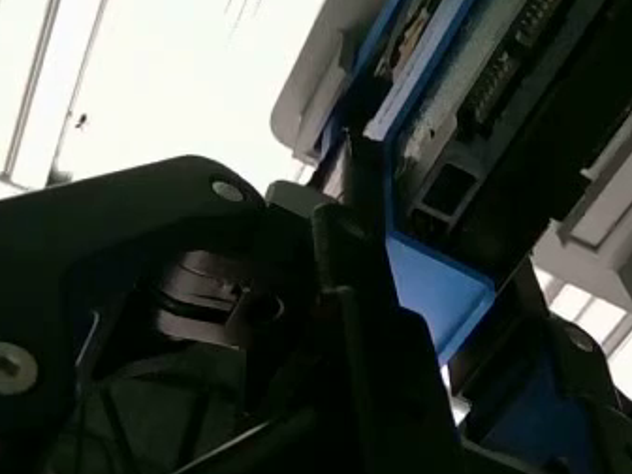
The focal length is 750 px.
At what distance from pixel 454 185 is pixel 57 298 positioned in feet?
0.20

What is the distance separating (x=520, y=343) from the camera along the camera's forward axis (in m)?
0.12

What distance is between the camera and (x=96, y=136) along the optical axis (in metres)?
0.29

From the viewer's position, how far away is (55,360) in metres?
0.07

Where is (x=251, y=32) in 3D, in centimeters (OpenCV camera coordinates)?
(-2.2, -7.1, 26.5)

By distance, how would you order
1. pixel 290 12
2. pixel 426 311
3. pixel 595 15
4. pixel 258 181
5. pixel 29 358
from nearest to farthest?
pixel 29 358
pixel 595 15
pixel 426 311
pixel 290 12
pixel 258 181

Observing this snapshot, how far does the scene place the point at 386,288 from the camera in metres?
0.10

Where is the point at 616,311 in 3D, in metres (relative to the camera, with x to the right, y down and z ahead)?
(0.130, 0.032, 0.313)

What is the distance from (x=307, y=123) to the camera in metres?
0.27

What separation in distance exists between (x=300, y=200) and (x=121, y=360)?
0.04m

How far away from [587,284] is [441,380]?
23.1cm

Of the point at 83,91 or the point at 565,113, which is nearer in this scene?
the point at 565,113

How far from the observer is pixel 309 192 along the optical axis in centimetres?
12.8

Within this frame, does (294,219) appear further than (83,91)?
No

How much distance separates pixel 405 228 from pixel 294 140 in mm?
162

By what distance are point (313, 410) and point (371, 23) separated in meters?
0.19

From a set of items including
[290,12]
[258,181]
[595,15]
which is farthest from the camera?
[258,181]

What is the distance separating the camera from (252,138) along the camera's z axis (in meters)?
0.28

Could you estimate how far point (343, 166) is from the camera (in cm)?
14.0

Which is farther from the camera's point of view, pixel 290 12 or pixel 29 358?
pixel 290 12

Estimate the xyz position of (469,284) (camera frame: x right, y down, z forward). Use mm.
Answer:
(25, 8, 120)

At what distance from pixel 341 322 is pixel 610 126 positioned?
0.05 metres

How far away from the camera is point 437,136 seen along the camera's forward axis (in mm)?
118
